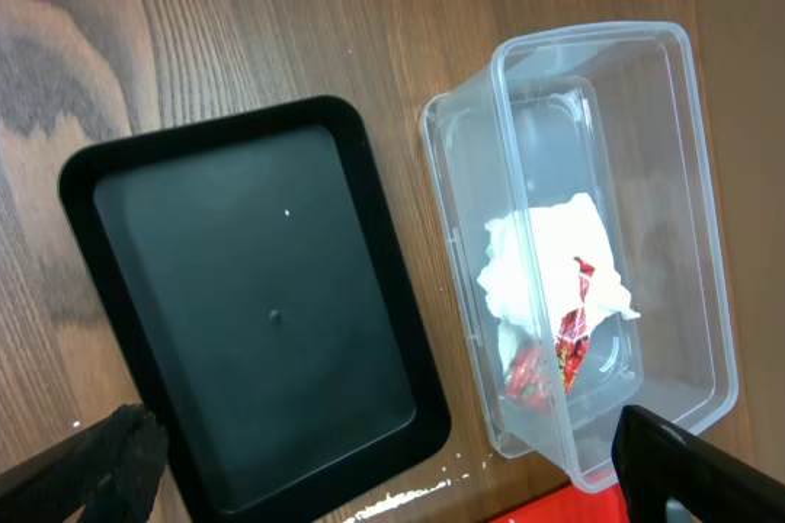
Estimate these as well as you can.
Operator: Is the black tray at 228,209 positioned to the left or right of the gripper in this frame? Answer in a sentence.
Robot: With respect to the fingers, the black tray at 228,209 is located on the left.
Operator: Along the tool's pointing axis, how far past the tip is the black tray at 228,209 in millimetres? Answer in a sentence.
Robot: The forward offset of the black tray at 228,209 from the gripper's fingertips along the gripper's pointing direction is 236 mm.
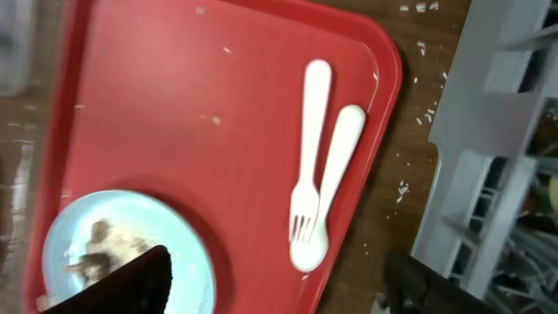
Operator: Is the red serving tray at 175,125 positioned to the left or right of the gripper in this frame? Answer in a sentence.
Robot: With respect to the fingers, the red serving tray at 175,125 is located on the left.
Operator: Along the tool's pointing axis, how far past the tip is the red serving tray at 175,125 in millimetres? Answer in a sentence.
Robot: The forward offset of the red serving tray at 175,125 from the gripper's fingertips along the gripper's pointing direction is 188 mm.
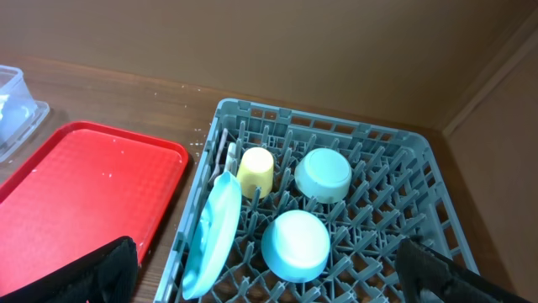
Operator: Is the light blue bowl at 296,245 positioned to the left or right of the gripper in this frame? Answer in a sentence.
Robot: With respect to the fingers, the light blue bowl at 296,245 is located on the right.
Operator: Along the tool's pointing axis, how far past the tip is the light blue bowl at 296,245 in millimetres? Answer in a sentence.
Robot: The forward offset of the light blue bowl at 296,245 from the gripper's fingertips along the gripper's pointing direction is 253 mm.
